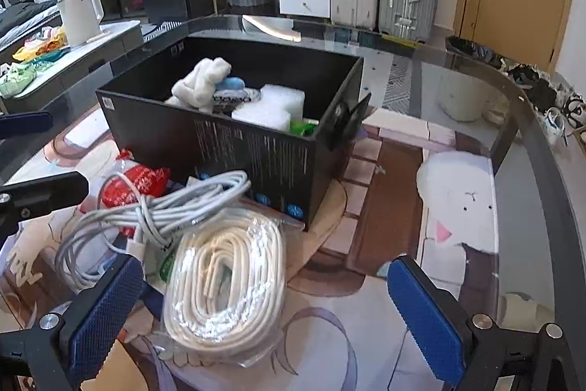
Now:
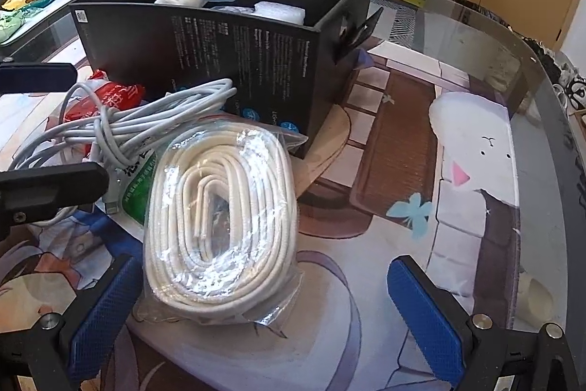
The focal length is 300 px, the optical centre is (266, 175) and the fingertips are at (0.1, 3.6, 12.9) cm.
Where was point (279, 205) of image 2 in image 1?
[270, 280]
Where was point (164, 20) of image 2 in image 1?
[187, 120]
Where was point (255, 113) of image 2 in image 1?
[266, 198]
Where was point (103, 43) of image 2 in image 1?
[129, 129]
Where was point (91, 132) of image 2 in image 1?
[133, 218]
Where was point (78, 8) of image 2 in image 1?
[105, 95]
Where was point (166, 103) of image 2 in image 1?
[193, 193]
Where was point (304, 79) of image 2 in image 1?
[305, 175]
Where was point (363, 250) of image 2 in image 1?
[357, 304]
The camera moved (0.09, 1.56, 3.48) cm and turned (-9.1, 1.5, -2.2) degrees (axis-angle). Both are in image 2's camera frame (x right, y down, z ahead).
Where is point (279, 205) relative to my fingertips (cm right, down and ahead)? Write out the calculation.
In image 1: (270, 280)
Lens distortion: too large to triangulate
Depth ≈ 11.0 cm
Right of the camera = (x − centre x) × depth / focal length = (279 − 266) × 11.0 / 300 = 0.5 cm
Down from the camera = (y − centre y) × depth / focal length = (205 − 175) × 11.0 / 300 = 1.1 cm
From the fingertips = (right, down, depth) − fingertips = (0.5, 1.1, 11.0) − (0.1, 3.6, 12.9) = (0.4, -2.5, -1.9) cm
Would the fingertips close on that exact spot? no
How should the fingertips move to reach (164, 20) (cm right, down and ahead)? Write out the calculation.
In image 1: (187, 120)
Lens distortion: too large to triangulate
Depth ≈ 12.5 cm
Right of the camera ≈ -5.0 cm
Down from the camera ≈ -7.5 cm
From the fingertips = (right, down, depth) − fingertips = (-5.0, -7.5, 12.5) − (0.1, 3.6, 12.9) = (-5.1, -11.1, -0.4) cm
Would the fingertips close on that exact spot? no
